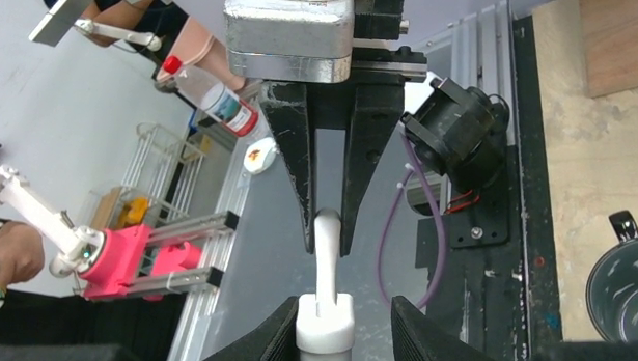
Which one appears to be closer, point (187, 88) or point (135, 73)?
point (187, 88)

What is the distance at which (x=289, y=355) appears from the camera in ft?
0.40

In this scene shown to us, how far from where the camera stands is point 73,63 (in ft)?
8.47

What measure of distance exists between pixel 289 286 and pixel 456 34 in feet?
1.55

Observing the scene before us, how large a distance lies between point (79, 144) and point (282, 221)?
85.56 inches

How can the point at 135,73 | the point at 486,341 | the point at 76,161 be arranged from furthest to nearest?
the point at 135,73, the point at 76,161, the point at 486,341

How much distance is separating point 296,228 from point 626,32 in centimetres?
51.8

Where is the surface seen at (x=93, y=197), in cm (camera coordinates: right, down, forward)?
(-121.6, 9.4, 253.1)

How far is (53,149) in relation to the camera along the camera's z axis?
2424 millimetres

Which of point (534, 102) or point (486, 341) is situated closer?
point (486, 341)

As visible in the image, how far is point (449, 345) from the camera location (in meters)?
0.09

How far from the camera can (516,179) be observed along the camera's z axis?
518 mm

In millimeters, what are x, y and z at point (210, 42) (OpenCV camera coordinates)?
(-259, -332, 1106)

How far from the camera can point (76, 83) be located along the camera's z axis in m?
2.58

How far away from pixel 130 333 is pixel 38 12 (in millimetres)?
2203

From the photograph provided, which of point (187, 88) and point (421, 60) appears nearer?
point (421, 60)

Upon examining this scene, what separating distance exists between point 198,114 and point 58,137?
152.7cm

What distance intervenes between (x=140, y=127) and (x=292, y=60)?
9.419 feet

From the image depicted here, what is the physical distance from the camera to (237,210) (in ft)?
2.82

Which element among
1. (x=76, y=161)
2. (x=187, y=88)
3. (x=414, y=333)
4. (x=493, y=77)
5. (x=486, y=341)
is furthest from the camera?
(x=76, y=161)

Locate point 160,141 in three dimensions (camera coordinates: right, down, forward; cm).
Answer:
(-98.4, -24.1, 289.3)

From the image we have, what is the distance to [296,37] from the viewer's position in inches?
5.66

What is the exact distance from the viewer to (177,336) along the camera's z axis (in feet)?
2.54
